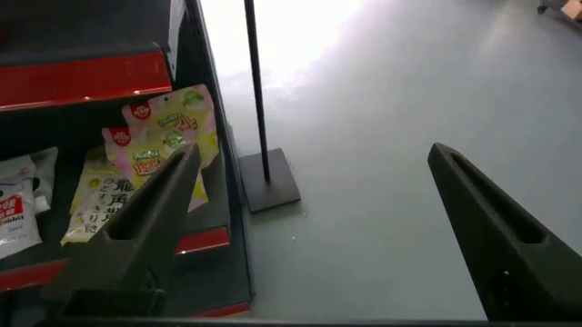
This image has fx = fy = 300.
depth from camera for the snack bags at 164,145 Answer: 0.55 m
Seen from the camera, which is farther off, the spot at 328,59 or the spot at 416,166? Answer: the spot at 328,59
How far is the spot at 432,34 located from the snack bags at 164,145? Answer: 1.95 m
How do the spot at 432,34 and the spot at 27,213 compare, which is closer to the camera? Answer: the spot at 27,213
